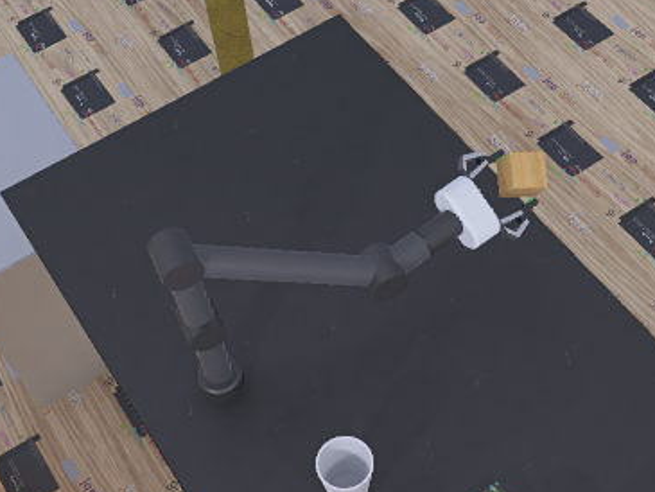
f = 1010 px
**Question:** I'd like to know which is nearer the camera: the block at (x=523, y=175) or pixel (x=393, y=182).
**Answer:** the block at (x=523, y=175)

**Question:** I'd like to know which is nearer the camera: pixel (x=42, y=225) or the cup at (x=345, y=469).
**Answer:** the cup at (x=345, y=469)

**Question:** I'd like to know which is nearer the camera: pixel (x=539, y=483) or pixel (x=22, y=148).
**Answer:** pixel (x=539, y=483)

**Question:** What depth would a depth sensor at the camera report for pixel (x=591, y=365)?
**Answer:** 1.55 metres

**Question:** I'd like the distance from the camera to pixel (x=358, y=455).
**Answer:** 1.43 metres

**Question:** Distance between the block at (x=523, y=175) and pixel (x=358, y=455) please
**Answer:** 0.46 metres

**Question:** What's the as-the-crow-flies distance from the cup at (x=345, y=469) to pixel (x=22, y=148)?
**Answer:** 1.10 metres

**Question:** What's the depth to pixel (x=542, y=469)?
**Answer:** 1.46 metres

